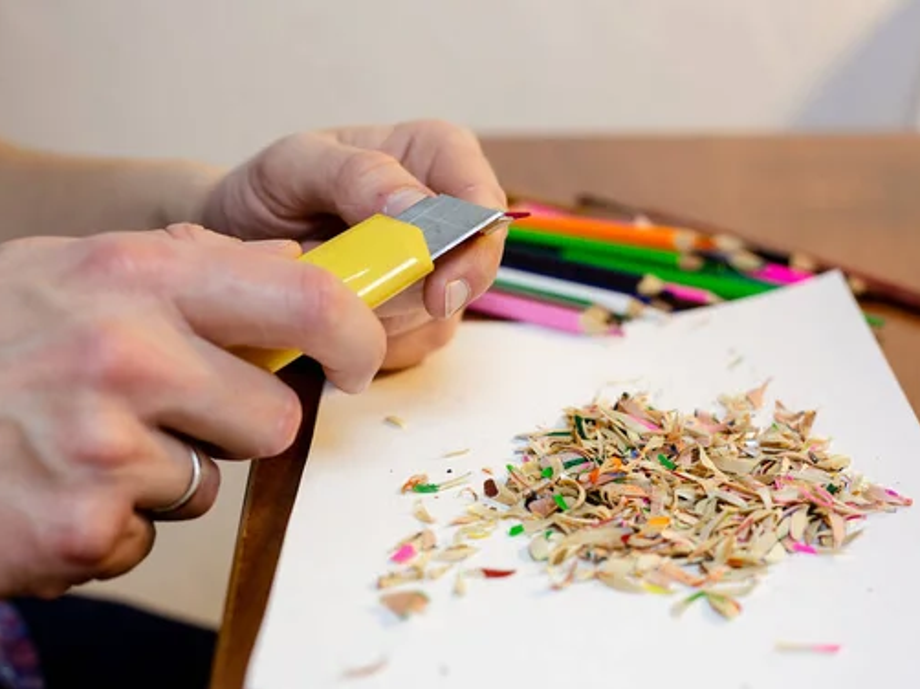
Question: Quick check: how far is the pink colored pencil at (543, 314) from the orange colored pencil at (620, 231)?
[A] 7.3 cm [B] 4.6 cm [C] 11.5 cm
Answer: A

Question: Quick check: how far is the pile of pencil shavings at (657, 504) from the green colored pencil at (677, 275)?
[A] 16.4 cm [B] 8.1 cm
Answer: A

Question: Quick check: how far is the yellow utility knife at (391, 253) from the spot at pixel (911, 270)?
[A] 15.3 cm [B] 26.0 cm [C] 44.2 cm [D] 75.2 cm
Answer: B

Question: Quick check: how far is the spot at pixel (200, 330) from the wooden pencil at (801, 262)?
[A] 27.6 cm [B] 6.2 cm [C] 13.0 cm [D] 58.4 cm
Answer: A

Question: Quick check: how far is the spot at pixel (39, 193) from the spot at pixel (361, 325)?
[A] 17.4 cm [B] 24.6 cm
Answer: B

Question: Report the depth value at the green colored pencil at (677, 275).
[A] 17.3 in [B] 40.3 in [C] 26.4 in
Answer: C

